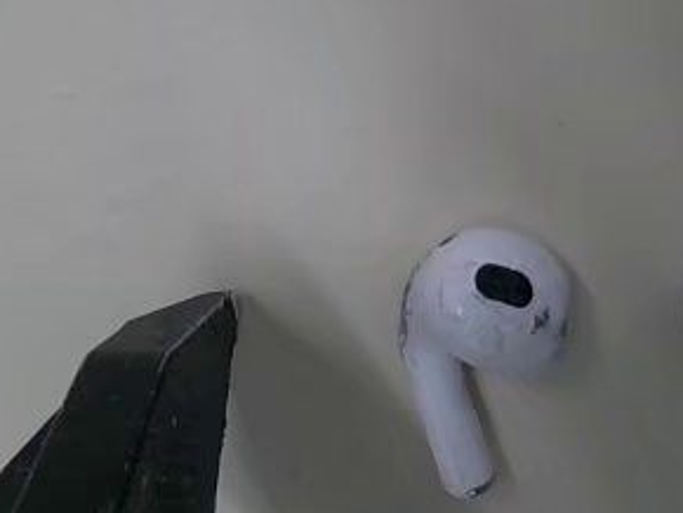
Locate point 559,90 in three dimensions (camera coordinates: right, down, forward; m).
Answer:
(0.023, -0.018, 0.097)

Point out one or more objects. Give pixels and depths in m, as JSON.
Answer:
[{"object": "white earbud", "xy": [476, 325], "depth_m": 0.098}]

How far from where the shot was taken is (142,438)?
0.237 feet

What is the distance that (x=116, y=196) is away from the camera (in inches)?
4.13

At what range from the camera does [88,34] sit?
10.2 centimetres

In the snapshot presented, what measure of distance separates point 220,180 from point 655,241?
49 millimetres

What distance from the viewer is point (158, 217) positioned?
0.344 feet

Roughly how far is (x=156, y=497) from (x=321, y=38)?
0.051 m

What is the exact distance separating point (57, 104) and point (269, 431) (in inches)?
1.74

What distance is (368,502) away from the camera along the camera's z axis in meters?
0.109

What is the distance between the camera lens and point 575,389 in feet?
0.340

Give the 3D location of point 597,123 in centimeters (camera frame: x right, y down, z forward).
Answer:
(2.7, -1.4, 9.7)

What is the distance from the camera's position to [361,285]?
0.104 meters

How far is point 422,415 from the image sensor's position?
104 mm

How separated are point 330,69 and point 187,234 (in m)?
0.025
